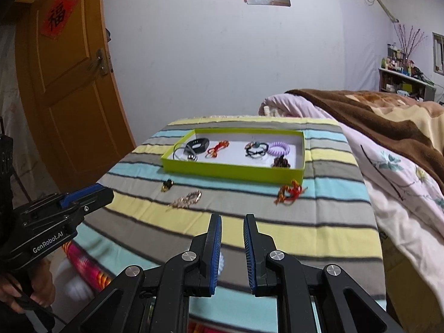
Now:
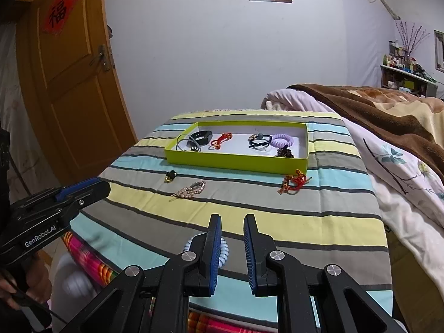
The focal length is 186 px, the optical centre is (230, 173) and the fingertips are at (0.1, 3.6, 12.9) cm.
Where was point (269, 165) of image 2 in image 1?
[266, 174]
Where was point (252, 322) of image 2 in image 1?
[247, 331]
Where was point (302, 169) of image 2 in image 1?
[298, 179]
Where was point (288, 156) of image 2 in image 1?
[284, 166]
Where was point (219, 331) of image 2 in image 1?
out of view
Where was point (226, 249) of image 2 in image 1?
[221, 260]
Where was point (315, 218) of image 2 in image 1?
[310, 229]
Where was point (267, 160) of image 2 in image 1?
[264, 170]
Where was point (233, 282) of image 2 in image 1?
[230, 293]
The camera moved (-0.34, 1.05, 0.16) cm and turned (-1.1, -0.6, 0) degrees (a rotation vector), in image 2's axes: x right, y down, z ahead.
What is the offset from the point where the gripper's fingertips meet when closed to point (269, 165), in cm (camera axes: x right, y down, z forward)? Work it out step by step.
Same point in image 1: (266, 174)
Lens distortion: small
Without the rotation = (266, 174) rotated by (1.1, 0.6, 0) degrees = (268, 170)
Shift in y = 170 - 165 = 5 px, too small to triangulate
Depth by eye ≈ 29.8 cm
Right of the camera ≈ 6.4 cm
Down from the camera ≈ -1.4 cm
From the fingertips = (right, down, depth) - fingertips = (6.4, -1.4, 29.8) - (0.1, 3.6, 12.9) = (6.3, -5.0, 16.9) cm
Between the fingers? no
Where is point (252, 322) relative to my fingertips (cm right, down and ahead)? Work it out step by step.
Same point in image 1: (247, 331)
Lens distortion: too large to triangulate
Depth by eye ≈ 12.9 cm
Right of the camera ≈ 2.0 cm
Down from the camera ≈ 13.6 cm
From the fingertips = (right, down, depth) - fingertips = (2.0, 13.6, 12.9) - (0.1, 3.6, 12.9) = (1.9, 10.0, 0.0) cm
Between the fingers? no
